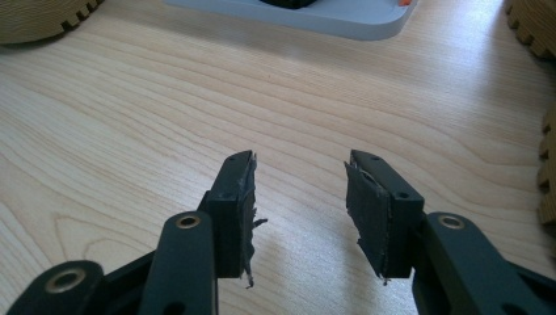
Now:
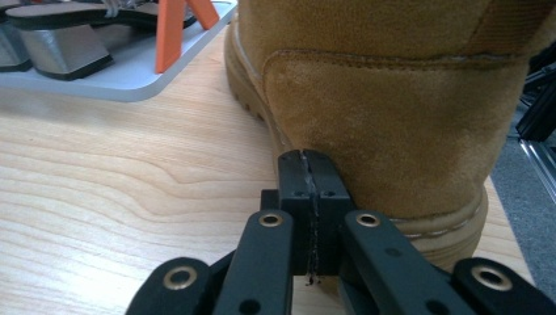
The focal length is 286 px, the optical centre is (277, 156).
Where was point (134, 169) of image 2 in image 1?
[412, 132]
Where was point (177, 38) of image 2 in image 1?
out of view
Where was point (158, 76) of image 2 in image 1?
[404, 9]
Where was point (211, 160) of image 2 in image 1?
[522, 136]
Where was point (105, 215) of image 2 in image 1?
hidden
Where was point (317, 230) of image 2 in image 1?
moved
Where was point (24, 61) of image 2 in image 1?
out of view
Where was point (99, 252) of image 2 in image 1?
hidden
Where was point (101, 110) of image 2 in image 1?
[335, 48]
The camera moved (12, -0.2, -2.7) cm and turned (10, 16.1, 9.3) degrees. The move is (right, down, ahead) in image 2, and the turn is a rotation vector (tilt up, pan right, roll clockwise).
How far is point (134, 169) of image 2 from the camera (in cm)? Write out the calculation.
Match in image 1: (412, 132)
Lens distortion: small
Corrected for the turn = (412, 132) rotated by (-10, -16.1, -9.3) degrees = (322, 169)
Shift in x = 322 - 134 = 188 px
Pixels from centre = 322 - 277 = 45 px
Depth = (focal length * move right - pixels from centre * move ahead) / shift = (286 * 12 - 45 * (-2.7)) / 188 = (3432 - (-121.5)) / 188 = 3553.5 / 188 = 18.9 cm
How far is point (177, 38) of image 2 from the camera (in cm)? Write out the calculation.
Match in image 1: out of view, so can't triangulate
Depth by eye ~ 27.0 cm
